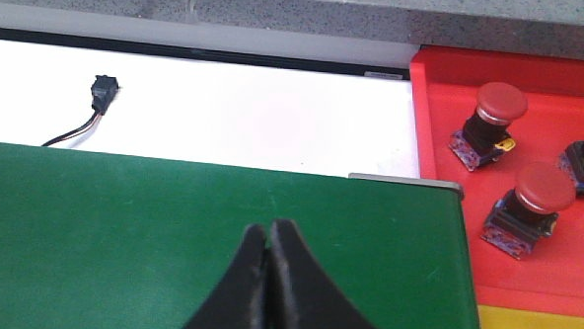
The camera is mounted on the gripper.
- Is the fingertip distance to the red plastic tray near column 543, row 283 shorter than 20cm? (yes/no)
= No
